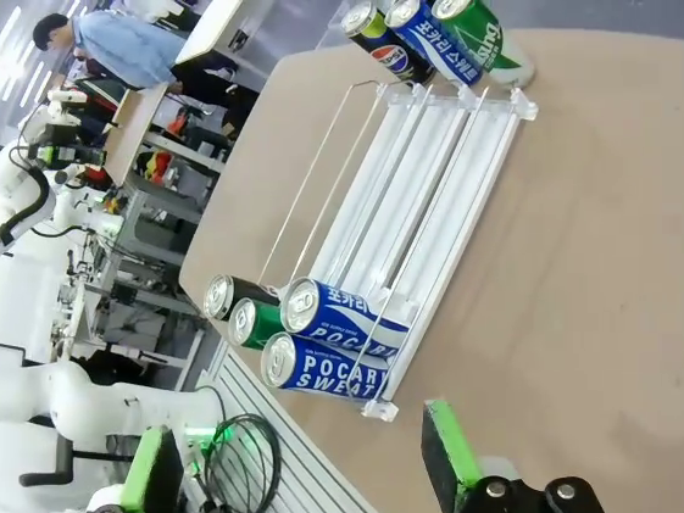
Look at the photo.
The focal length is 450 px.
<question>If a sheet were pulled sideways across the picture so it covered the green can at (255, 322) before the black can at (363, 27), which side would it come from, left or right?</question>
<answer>left</answer>
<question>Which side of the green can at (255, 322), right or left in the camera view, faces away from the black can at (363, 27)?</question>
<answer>left</answer>
